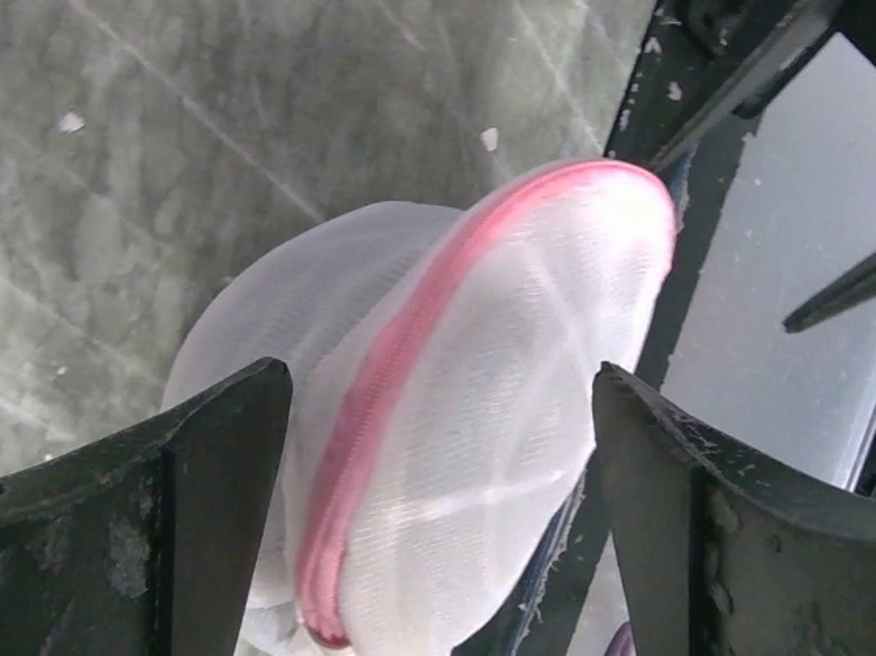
(1) the bag located at (462, 382) less than 20 mm from the end effector fingertips
True or false?
Solution: true
